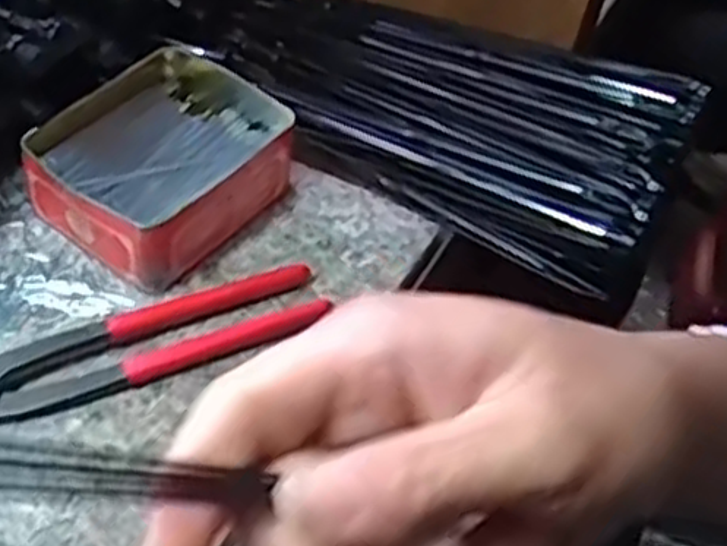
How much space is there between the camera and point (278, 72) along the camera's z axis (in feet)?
2.06

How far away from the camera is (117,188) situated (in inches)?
19.32

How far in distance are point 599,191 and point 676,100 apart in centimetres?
9.9

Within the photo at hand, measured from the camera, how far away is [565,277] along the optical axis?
0.53 metres

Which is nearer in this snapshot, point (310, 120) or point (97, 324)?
point (97, 324)

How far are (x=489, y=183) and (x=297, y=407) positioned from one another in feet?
1.19

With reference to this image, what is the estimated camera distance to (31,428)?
425 mm

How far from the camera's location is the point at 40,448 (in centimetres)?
41.9

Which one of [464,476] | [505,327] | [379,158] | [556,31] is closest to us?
[464,476]

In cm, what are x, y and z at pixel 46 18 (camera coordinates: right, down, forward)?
(-15.5, -12.5, 46.2)

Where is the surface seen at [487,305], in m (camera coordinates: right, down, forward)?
(0.027, 0.007, 0.221)

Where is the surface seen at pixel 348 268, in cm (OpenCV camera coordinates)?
(-0.8, -0.2, 51.4)

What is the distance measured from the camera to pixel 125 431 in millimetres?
434

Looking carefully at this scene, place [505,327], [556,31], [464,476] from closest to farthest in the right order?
[464,476], [505,327], [556,31]

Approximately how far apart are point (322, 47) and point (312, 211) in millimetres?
150

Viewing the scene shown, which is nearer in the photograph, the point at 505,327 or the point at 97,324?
the point at 505,327

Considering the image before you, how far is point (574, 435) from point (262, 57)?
496 millimetres

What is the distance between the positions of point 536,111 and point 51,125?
275mm

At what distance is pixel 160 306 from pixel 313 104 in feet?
0.62

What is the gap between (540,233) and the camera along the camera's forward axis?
0.54 meters

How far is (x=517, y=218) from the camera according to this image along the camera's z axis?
0.54 meters

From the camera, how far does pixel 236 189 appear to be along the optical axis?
515mm

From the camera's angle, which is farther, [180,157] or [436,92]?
[436,92]
